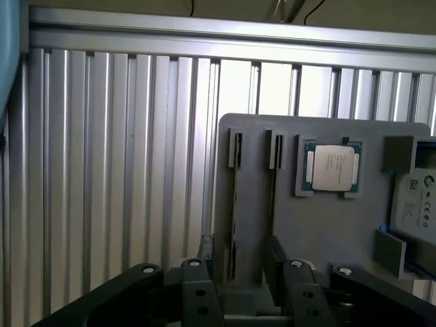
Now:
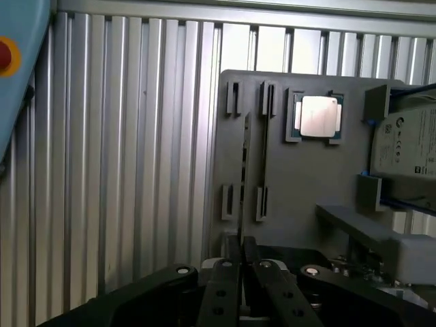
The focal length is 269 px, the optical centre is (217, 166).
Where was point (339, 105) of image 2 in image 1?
[356, 155]
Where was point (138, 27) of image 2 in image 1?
[124, 64]
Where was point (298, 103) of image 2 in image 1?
[309, 153]
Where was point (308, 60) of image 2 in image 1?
[319, 101]
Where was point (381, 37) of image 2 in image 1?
[400, 74]
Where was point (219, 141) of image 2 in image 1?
[218, 194]
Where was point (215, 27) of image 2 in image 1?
[212, 63]
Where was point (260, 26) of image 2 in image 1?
[263, 62]
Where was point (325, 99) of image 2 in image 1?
[341, 148]
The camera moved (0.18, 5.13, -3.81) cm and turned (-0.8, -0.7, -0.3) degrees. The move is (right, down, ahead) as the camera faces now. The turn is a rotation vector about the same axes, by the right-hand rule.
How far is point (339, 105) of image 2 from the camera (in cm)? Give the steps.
Same point in image 1: (356, 155)
Lens distortion: small
Corrected for the turn = (356, 155) rotated by (0.8, 0.7, 0.3) degrees = (360, 152)
Disparity in y = 152 - 105 = 47 px
Pixels from centre = 152 - 166 = -14 px
Depth = (focal length * move down - pixels from centre * move ahead) / disparity = (269 * 5.13 - (-14) * (-3.81)) / 47 = (1379.97 - 53.34) / 47 = 1326.63 / 47 = 28.2 cm
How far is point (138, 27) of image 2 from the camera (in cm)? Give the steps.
Same point in image 1: (124, 64)
Lens distortion: small
Corrected for the turn = (124, 64) rotated by (0.8, 0.7, 0.3) degrees = (128, 60)
Disparity in y = 60 - 27 = 33 px
Pixels from centre = 60 - 166 = -106 px
Depth = (focal length * move down - pixels from centre * move ahead) / disparity = (269 * 5.13 - (-106) * (-3.81)) / 33 = (1379.97 - 403.86) / 33 = 976.11 / 33 = 29.6 cm
